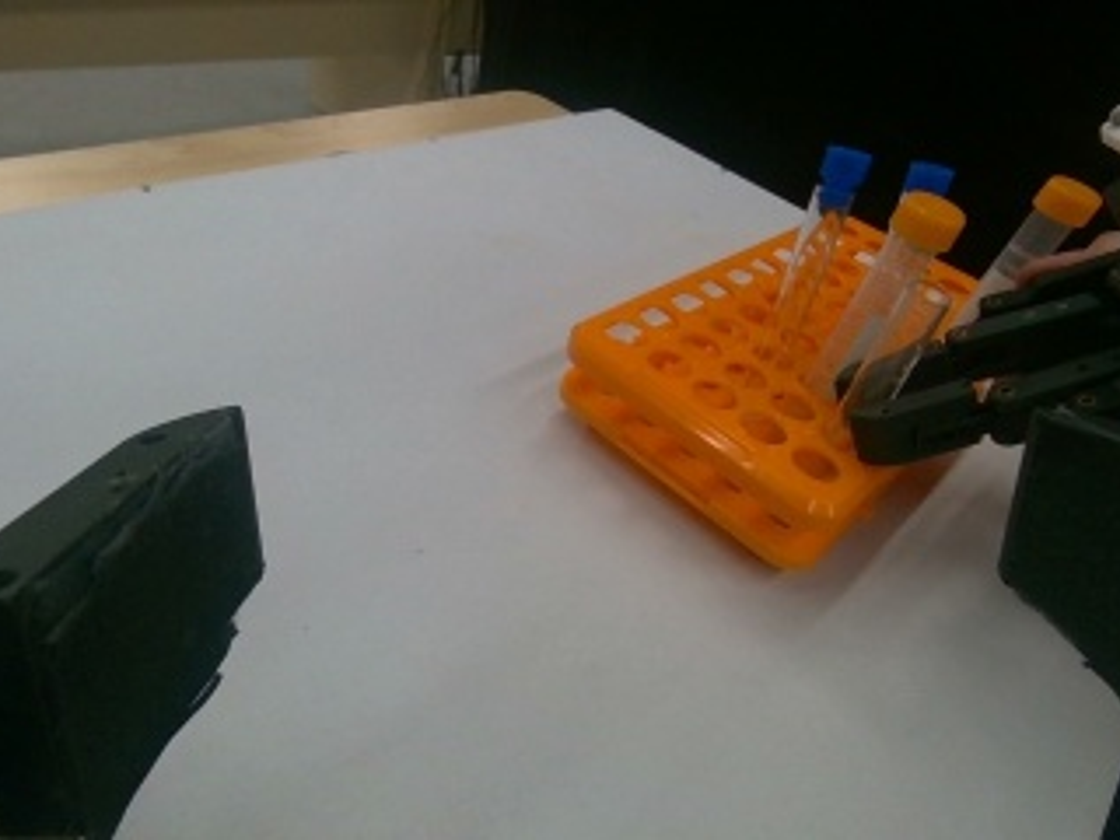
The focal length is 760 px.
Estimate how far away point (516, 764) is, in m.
0.22
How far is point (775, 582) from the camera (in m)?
0.29
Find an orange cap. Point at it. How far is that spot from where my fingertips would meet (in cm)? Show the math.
Where the fingertips would meet: pixel (616, 433), depth ≈ 11.2 cm
Orange cap: pixel (929, 218), depth ≈ 24.4 cm
Ahead = object depth - fingertip depth = 24.4 - 11.2 = 13.2 cm
Right of the fingertips ≈ 11.3 cm
Down from the fingertips ≈ -6.7 cm
Distance = √(ahead² + right² + down²) = √(13.2² + 11.3² + (-6.7)²) = 18.6 cm
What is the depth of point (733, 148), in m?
1.29
